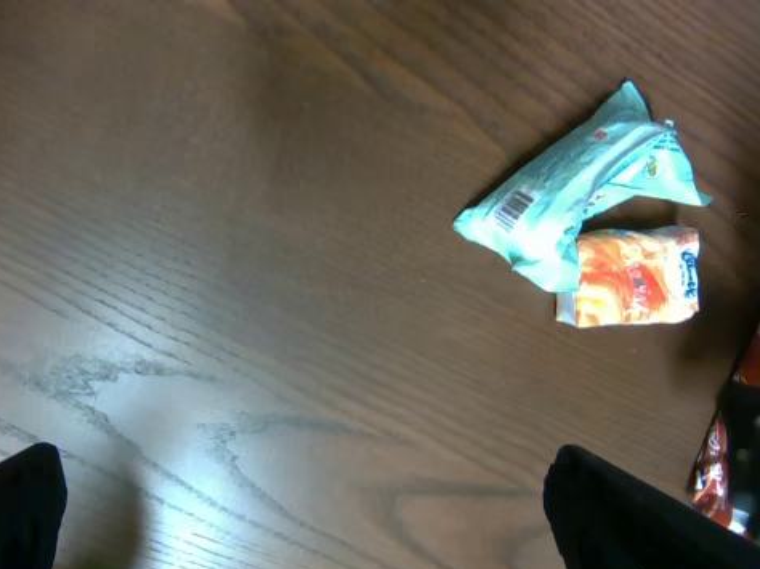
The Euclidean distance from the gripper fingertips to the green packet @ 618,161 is 9.8 inches.
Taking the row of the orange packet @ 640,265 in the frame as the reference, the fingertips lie below it.
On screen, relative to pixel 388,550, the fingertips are higher.
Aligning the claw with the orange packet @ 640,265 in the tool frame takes 7.4 inches right and 1.7 inches down.
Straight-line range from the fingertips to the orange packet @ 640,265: 10.9 inches.
